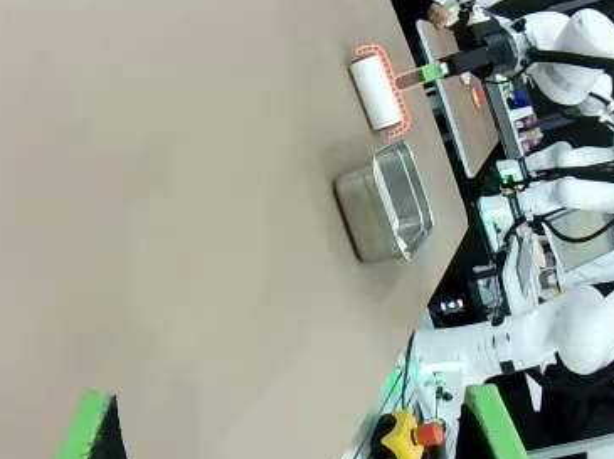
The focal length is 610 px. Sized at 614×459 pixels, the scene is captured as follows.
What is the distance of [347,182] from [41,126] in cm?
39.7

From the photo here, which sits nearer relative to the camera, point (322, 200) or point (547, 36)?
point (322, 200)

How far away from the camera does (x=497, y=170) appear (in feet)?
8.281

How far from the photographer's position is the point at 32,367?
0.288 metres

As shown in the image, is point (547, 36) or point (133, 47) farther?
point (547, 36)

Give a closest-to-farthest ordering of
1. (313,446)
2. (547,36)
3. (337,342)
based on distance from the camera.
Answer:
(313,446)
(337,342)
(547,36)

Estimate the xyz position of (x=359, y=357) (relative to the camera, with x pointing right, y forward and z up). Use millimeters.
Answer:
(55, 629, -134)

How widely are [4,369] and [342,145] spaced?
21.26 inches

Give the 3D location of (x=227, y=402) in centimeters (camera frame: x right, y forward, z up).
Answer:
(-5.6, 42.3, -12.4)

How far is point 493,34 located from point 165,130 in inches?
26.64

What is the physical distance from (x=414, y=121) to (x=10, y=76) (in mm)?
878

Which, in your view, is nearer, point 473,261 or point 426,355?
point 426,355

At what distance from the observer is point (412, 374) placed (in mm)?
1152

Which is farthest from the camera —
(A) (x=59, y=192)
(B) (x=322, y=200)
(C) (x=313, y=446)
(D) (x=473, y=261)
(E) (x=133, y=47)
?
(D) (x=473, y=261)

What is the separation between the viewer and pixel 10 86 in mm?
318

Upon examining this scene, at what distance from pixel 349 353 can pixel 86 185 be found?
1.138ft

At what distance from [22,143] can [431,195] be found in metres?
0.850

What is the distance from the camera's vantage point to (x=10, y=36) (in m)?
0.325

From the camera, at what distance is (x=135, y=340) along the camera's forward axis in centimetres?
36.0

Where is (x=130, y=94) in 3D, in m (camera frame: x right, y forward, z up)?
(-0.125, 0.413, 0.096)

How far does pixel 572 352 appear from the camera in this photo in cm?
105.2

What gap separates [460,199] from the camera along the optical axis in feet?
4.190

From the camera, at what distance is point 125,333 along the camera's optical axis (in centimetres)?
35.4
